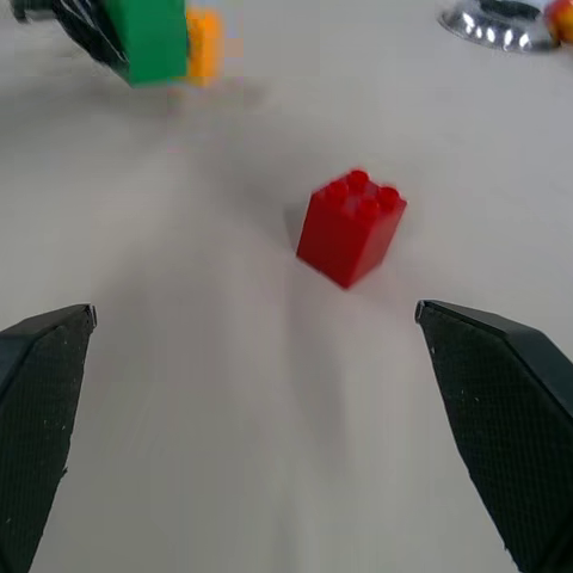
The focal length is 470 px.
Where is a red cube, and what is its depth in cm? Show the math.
Position in the image: (353, 214)
Edge pixels: (322, 273), (373, 181)
Apparent span = √((373 - 322)² + (273 - 181)²) = 105 px
True span ≈ 4.7 cm
Distance from the camera = focal length × true span / apparent span = 470 × 4.7 / 105 = 21.0 cm
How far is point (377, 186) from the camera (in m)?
0.21
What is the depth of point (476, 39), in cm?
52.7
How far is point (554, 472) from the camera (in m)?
0.06
